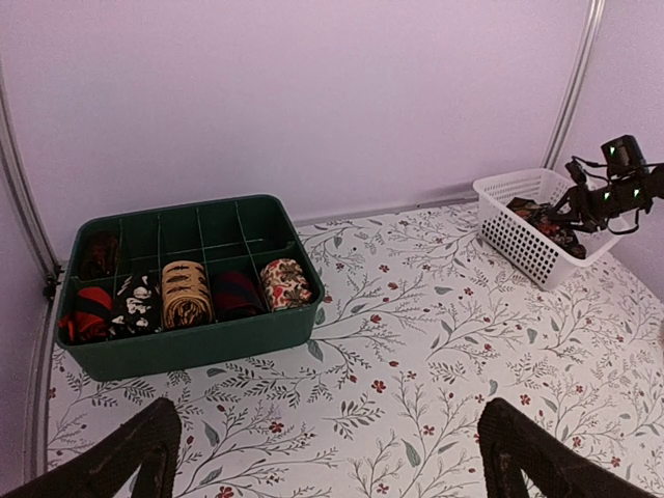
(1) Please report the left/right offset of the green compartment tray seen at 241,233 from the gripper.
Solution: For the green compartment tray seen at 241,233: 0.127 meters left.
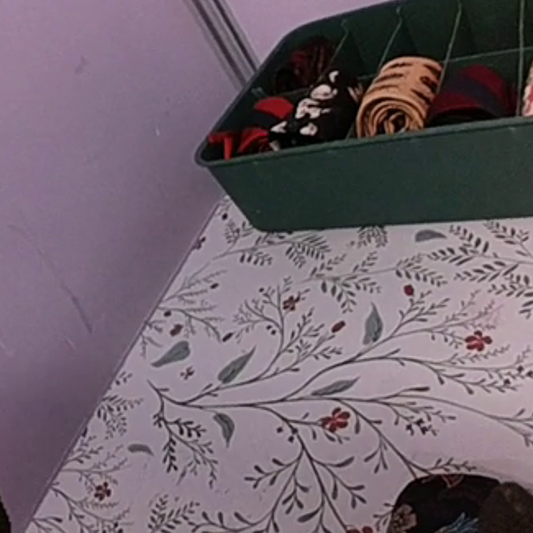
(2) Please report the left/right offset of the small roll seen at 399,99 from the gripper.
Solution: For the small roll seen at 399,99: 0.102 meters right.
